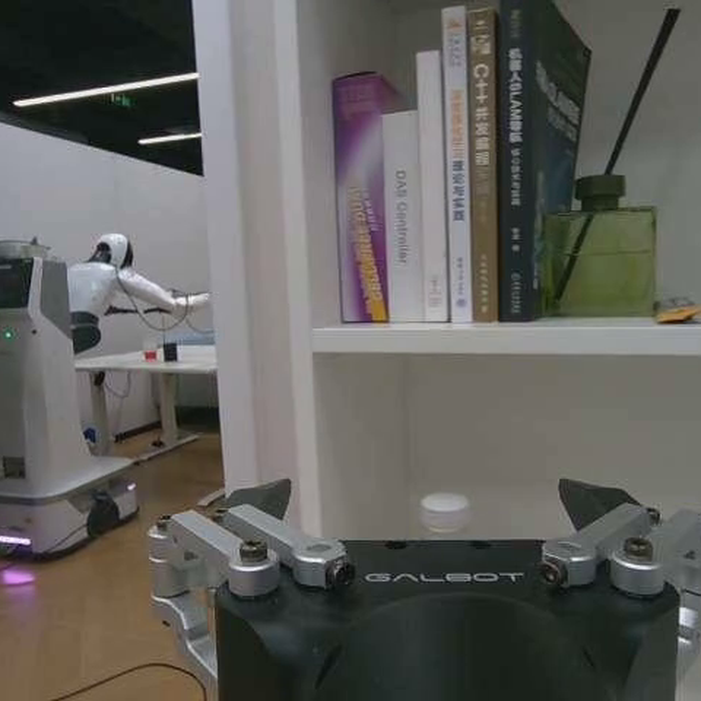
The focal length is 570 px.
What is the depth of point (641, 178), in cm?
57.4
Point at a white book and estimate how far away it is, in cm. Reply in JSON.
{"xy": [428, 59], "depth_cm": 43.9}
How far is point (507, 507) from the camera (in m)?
0.664
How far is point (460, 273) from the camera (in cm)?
45.5
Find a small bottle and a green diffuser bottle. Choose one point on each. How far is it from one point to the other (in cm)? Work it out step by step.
Small bottle: at (444, 510), depth: about 45.0 cm
Green diffuser bottle: at (600, 249), depth: about 47.4 cm
Offset in the image plane: about 24.9 cm
Depth offset = 47.4 - 45.0 = 2.4 cm
Distance = sqrt(offset in the image plane^2 + depth offset^2) = sqrt(24.9^2 + 2.4^2) = 25.0 cm
